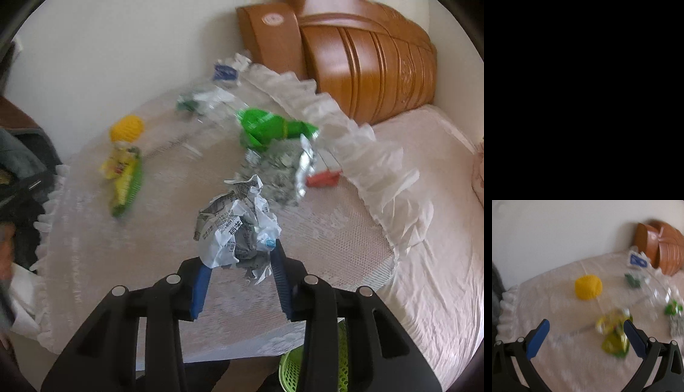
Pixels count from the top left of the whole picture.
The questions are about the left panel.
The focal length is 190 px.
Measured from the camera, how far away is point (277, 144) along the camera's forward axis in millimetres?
202

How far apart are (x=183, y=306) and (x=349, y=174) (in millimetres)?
209

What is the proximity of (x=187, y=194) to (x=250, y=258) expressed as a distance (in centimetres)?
14.2

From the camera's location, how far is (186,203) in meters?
0.219

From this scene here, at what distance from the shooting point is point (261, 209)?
0.370 ft

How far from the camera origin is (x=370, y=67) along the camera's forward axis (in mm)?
403

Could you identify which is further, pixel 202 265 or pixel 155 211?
pixel 155 211

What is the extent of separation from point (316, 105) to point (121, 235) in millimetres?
348

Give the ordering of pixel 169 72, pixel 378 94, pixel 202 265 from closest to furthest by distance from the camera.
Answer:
pixel 202 265, pixel 169 72, pixel 378 94

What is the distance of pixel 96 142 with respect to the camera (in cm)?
40.1

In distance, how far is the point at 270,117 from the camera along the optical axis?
0.705ft

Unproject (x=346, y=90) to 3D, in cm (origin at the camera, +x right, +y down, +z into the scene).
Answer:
(33.3, -34.3, 44.8)

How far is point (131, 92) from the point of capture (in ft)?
1.315

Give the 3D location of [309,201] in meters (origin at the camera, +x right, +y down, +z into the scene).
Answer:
(0.072, 0.004, 0.189)

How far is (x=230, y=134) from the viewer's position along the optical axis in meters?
0.267

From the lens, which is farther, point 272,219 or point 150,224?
point 150,224

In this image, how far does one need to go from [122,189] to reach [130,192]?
0.046ft
